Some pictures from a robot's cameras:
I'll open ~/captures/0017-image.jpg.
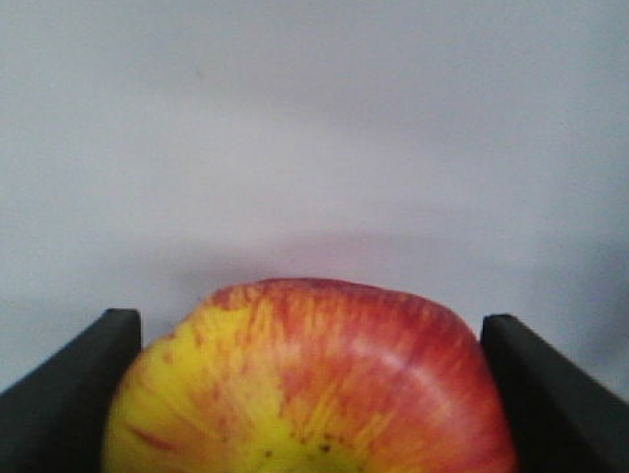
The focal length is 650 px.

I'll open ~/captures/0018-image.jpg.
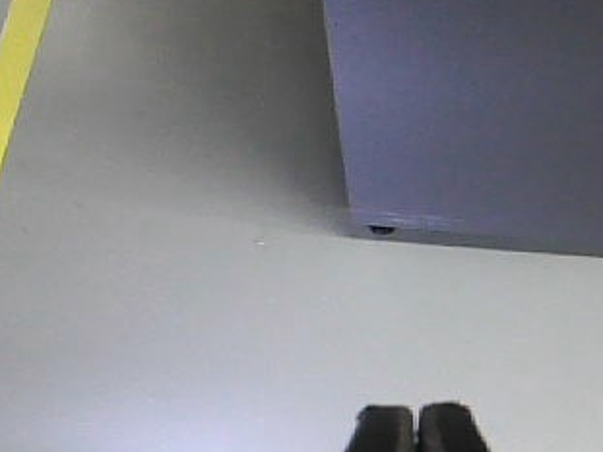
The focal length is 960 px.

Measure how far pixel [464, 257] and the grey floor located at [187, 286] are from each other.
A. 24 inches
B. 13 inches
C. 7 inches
B
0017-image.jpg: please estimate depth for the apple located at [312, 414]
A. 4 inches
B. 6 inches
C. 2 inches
A
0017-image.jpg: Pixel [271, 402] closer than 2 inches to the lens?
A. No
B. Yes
A
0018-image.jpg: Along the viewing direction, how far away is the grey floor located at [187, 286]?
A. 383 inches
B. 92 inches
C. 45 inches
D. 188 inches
C
